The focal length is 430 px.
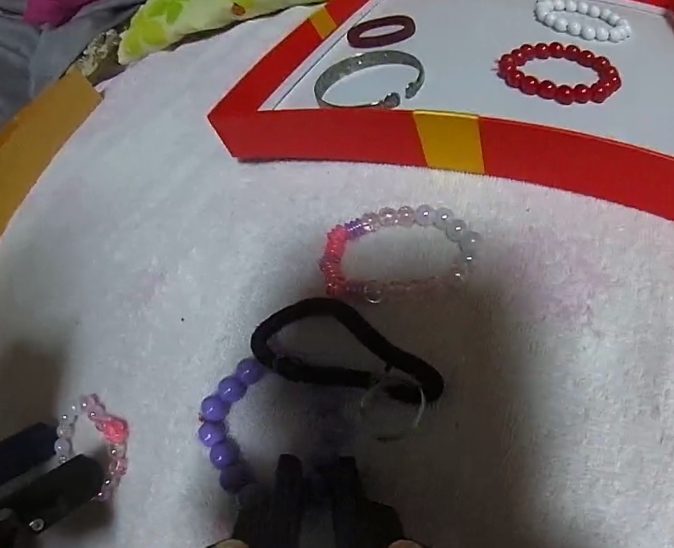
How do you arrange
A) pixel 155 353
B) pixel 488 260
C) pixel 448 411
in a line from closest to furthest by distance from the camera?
pixel 448 411 → pixel 488 260 → pixel 155 353

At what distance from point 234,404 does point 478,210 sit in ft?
0.379

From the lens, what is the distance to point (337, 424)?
12.6cm

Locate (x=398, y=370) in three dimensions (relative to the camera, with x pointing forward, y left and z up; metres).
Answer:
(0.129, -0.019, -0.029)

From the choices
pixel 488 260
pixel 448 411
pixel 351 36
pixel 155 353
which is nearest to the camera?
pixel 448 411

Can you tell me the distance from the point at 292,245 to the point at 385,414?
84 mm

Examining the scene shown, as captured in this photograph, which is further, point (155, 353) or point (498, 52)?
point (498, 52)

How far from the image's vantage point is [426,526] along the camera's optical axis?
10.1 cm

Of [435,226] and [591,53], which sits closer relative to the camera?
[435,226]

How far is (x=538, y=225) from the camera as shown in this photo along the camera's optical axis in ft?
0.478

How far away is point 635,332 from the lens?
0.111 metres

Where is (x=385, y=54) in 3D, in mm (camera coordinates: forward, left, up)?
(242, -31, 138)

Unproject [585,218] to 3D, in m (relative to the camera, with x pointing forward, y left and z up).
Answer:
(0.141, -0.092, 0.025)

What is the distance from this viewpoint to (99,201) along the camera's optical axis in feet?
0.892

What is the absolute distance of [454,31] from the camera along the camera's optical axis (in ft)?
0.819

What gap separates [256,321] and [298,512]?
87 mm

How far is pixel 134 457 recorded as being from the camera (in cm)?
14.4

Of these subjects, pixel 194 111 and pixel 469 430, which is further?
pixel 194 111

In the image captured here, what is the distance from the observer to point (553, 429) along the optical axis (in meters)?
0.104

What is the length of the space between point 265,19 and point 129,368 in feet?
1.354

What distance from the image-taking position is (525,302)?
130mm

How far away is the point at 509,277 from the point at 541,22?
218 mm

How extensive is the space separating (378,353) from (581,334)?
2.57 inches
